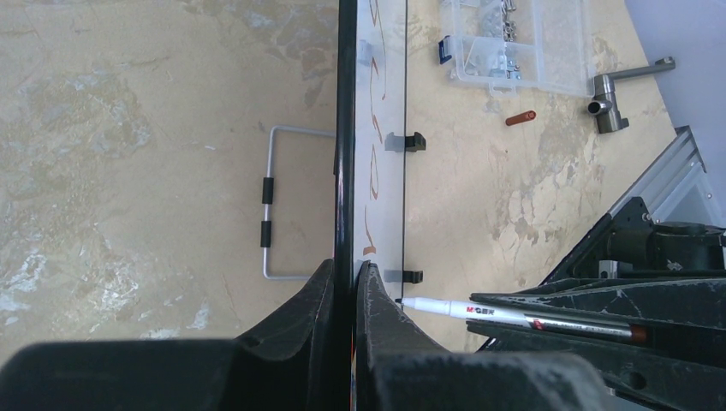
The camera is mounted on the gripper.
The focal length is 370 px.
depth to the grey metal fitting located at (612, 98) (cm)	55
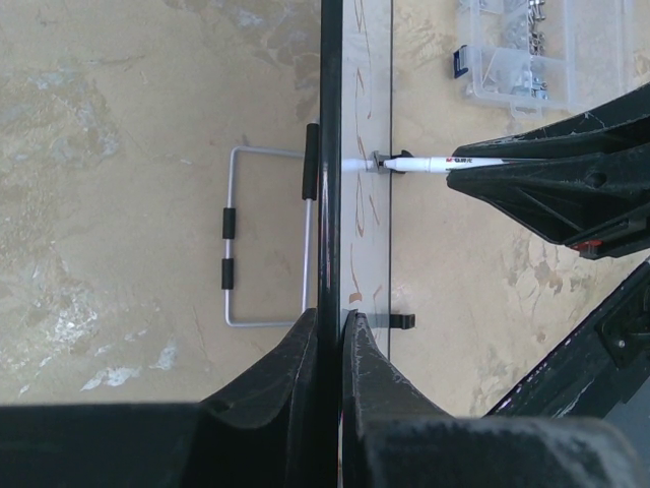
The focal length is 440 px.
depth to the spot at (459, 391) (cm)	46
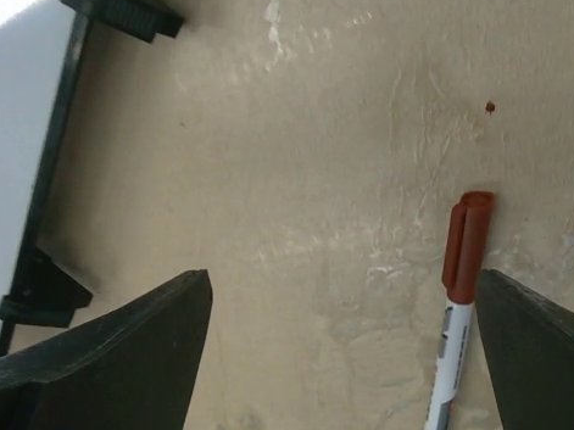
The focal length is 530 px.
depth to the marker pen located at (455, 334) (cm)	20
